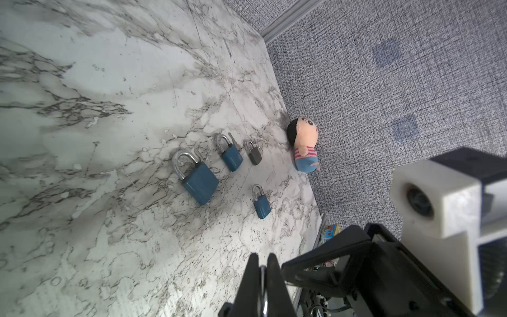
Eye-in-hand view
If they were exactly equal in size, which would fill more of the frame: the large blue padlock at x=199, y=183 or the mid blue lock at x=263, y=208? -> The large blue padlock.
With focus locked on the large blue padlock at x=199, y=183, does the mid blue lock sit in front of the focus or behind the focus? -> Behind the focus.
